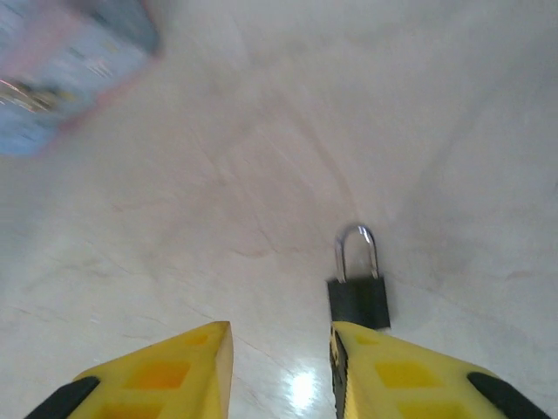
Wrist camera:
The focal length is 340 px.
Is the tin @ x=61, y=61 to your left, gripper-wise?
Yep
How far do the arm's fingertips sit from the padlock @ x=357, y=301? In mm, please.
105 mm
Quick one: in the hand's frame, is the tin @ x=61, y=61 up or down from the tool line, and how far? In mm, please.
Up: 62 mm
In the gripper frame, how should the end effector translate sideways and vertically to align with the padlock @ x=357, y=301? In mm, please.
Right: 43 mm / down: 55 mm
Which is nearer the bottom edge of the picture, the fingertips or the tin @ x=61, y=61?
The fingertips
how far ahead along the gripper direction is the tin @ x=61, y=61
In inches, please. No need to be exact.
7 in
